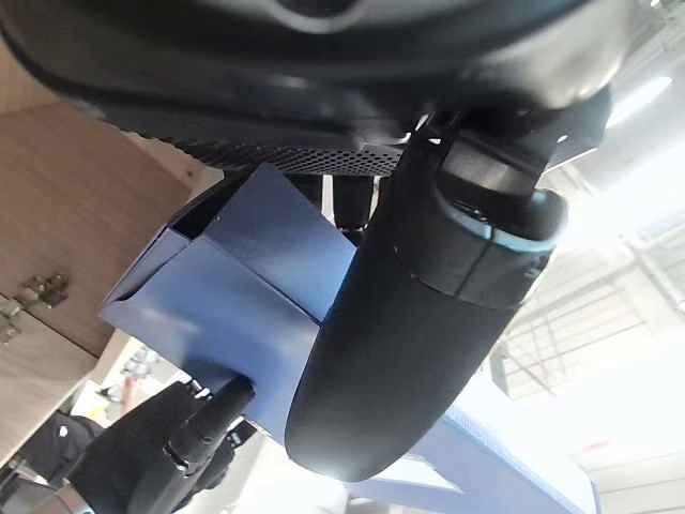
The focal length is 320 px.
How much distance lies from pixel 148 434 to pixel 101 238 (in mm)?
395

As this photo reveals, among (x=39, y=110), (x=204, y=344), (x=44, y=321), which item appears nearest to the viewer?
(x=204, y=344)

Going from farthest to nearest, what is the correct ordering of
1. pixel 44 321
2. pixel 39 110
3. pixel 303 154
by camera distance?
1. pixel 39 110
2. pixel 44 321
3. pixel 303 154

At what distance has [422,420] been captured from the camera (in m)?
0.070

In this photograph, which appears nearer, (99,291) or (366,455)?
(366,455)

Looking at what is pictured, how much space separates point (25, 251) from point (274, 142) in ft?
1.761

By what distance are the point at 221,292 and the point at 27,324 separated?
0.422m

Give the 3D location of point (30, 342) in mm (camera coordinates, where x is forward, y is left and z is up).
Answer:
(374, 382, -81)

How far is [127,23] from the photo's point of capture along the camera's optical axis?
0.142 feet

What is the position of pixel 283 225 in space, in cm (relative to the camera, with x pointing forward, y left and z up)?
(12.5, 2.8, 1.9)

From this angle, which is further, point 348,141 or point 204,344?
point 204,344

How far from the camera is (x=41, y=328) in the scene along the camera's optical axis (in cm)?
38.5

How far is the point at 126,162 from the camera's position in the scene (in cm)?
57.0

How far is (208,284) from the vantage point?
12.8 cm

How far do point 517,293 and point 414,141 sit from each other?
0.033 m

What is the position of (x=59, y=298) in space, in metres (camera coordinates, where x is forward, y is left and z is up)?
(0.408, 0.377, -0.032)

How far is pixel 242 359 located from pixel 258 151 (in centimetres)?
11.0

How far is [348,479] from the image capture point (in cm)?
7.7

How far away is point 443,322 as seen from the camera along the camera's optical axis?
2.35 inches

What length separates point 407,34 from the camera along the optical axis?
0.038m

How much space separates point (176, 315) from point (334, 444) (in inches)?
4.89

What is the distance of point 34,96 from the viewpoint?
504 mm

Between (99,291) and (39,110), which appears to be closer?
(99,291)
